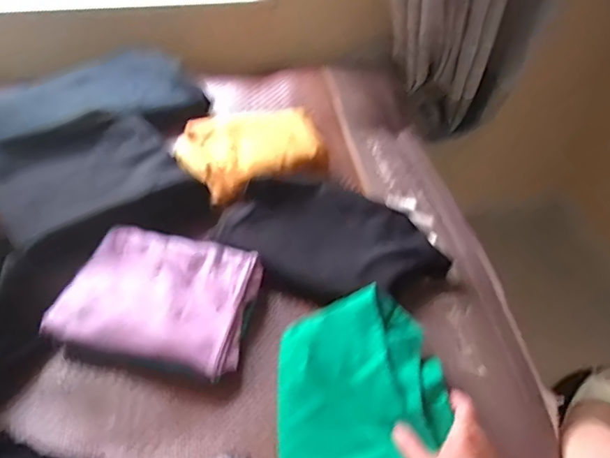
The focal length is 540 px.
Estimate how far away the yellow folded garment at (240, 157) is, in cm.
82.7
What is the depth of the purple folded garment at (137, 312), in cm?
65.6
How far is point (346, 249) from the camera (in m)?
0.70
